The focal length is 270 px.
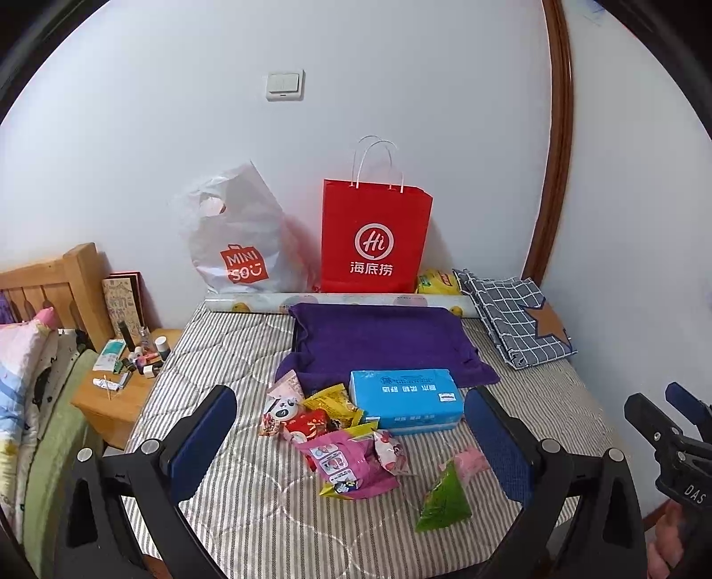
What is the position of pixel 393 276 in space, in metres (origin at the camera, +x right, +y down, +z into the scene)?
(0.099, -0.077, 0.630)

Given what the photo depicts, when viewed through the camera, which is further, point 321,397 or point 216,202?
point 216,202

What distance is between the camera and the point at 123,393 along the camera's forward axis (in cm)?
50.6

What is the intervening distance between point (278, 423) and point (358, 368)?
0.19 metres

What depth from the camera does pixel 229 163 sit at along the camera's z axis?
561mm

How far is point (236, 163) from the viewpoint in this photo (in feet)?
1.85

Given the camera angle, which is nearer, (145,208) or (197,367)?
(197,367)

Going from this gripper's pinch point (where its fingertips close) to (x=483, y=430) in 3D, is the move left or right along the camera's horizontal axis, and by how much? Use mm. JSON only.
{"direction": "right", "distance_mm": 50}

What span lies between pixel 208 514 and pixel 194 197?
0.52 m

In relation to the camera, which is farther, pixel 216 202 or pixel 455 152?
pixel 455 152

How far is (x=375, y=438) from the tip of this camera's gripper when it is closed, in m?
0.21

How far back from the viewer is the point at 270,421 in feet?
1.02

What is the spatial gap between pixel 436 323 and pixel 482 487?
0.37 meters

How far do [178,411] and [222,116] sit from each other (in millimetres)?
651

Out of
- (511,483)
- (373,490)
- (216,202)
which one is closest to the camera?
(511,483)

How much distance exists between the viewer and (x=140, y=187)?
21.24 inches

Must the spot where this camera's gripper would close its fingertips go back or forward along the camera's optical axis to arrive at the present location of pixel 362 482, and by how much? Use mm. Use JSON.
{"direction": "forward", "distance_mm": 125}

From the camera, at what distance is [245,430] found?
13.42 inches

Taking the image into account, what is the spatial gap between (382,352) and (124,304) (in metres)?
0.79

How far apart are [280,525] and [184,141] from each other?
80.6cm

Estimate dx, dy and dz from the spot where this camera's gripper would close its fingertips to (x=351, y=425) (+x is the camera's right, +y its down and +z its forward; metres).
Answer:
(0.000, 0.111, 0.192)

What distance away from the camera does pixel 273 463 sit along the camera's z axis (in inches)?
11.94

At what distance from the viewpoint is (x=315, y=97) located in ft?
1.65

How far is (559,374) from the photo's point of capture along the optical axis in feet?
1.58

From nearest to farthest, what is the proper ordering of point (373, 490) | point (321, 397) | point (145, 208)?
point (373, 490) < point (321, 397) < point (145, 208)

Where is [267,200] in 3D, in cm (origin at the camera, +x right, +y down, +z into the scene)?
(-16.6, -21.5, 49.1)

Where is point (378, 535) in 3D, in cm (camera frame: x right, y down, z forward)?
(3.1, 25.7, 23.3)
